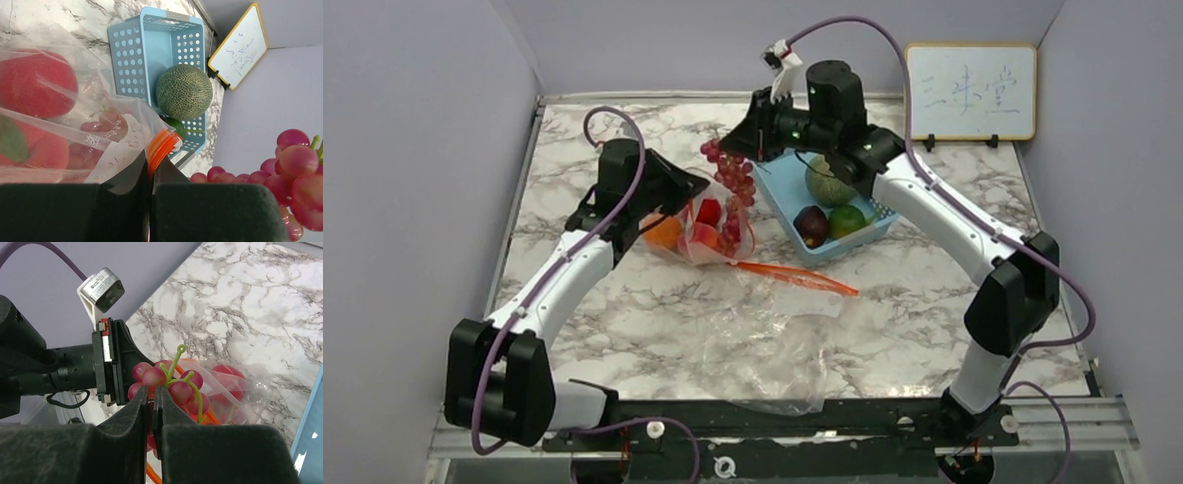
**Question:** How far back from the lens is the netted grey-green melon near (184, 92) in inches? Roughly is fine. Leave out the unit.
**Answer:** 15

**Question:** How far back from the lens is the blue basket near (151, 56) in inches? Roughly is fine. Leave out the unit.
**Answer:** 17

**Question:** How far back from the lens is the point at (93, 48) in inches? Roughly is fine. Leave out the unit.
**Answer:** 12

